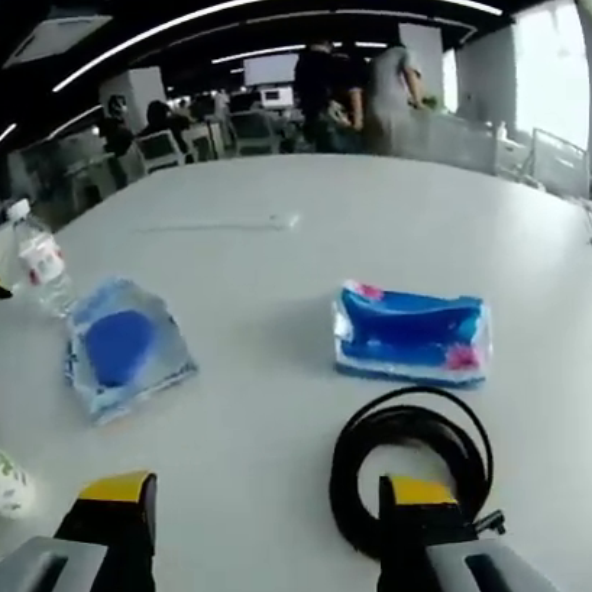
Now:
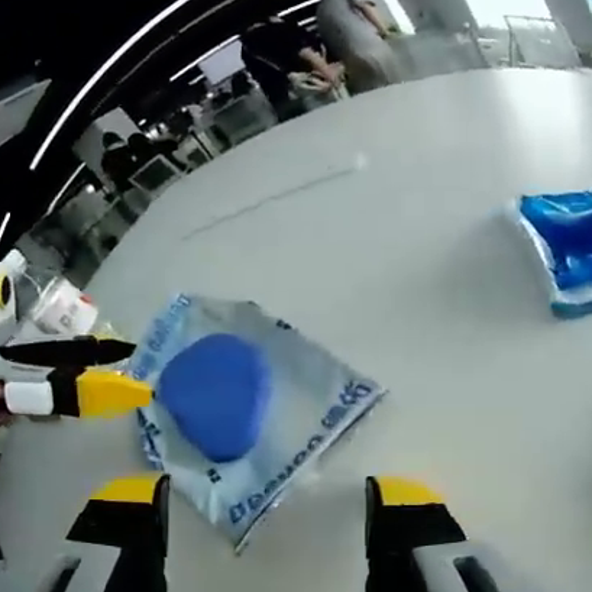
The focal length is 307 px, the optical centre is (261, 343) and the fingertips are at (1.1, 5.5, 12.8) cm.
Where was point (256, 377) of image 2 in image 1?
[144, 343]
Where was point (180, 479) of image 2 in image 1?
[79, 390]
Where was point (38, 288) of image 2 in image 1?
[31, 236]
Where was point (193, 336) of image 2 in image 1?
[119, 307]
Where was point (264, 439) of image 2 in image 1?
[132, 379]
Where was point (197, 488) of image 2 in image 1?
[87, 396]
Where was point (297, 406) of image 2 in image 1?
[156, 368]
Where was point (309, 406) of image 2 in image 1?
[161, 370]
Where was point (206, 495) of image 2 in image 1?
[90, 399]
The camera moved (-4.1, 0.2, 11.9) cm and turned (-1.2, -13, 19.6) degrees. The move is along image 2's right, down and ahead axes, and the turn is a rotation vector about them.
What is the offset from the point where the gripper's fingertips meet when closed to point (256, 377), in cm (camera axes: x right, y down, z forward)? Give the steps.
Match in image 1: (144, 343)
Lens distortion: too large to triangulate
Depth ~ 18.2 cm
Right of the camera = (x - centre x) * depth / focal length = (256 - 261) * 18.2 / 307 = -0.3 cm
Down from the camera = (y - centre y) * depth / focal length = (377 - 343) * 18.2 / 307 = 2.0 cm
Offset = (right, down, depth) - fingertips = (-0.3, 2.0, 18.2) - (1.1, 5.5, 12.8) = (-1.4, -3.5, 5.4) cm
Would the fingertips close on that exact spot? no
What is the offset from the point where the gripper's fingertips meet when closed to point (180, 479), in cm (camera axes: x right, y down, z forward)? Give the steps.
Match in image 1: (79, 390)
Lens distortion: too large to triangulate
Depth ~ 17.1 cm
Right of the camera ~ -5.0 cm
Down from the camera ~ 8.4 cm
Offset = (right, down, depth) - fingertips = (-5.0, 8.4, 17.1) - (1.1, 5.5, 12.8) = (-6.1, 2.9, 4.3) cm
Would the fingertips close on that exact spot? no
